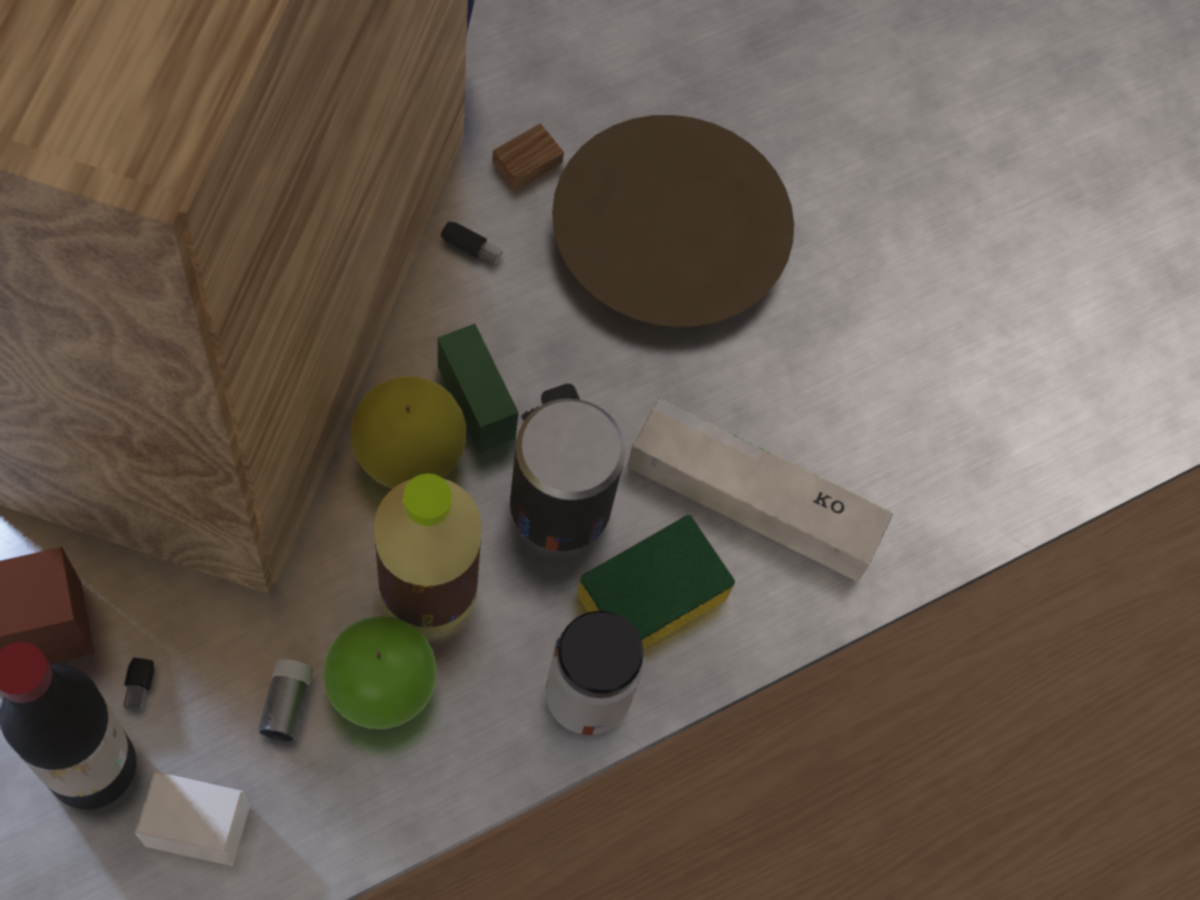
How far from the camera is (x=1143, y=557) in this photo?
2022mm

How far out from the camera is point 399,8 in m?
1.071

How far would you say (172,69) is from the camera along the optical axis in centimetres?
82.5

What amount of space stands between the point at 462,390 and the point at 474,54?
32.4 centimetres

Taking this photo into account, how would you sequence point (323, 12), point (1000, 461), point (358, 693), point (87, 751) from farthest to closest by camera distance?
point (1000, 461)
point (358, 693)
point (87, 751)
point (323, 12)

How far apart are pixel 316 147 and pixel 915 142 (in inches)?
24.92

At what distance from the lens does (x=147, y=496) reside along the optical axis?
1.149 meters

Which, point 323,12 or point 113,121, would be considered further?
point 323,12

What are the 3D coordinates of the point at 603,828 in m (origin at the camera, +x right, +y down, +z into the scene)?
(0.004, 0.389, 1.850)

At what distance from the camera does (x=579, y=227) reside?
54.51 inches

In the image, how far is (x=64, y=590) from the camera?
117.3 cm

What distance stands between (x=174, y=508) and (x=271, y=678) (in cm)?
15.4

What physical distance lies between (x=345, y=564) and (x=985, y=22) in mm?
710

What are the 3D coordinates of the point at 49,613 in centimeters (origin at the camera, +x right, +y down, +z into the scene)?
(-35.7, 10.6, 116.7)

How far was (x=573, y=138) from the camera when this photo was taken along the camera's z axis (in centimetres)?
143.1

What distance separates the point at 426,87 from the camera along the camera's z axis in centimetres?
122.2

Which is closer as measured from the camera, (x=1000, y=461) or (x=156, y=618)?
(x=156, y=618)

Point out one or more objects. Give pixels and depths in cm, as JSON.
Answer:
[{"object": "block", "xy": [193, 818], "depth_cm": 114.9}, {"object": "plate", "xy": [673, 220], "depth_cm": 140.4}]
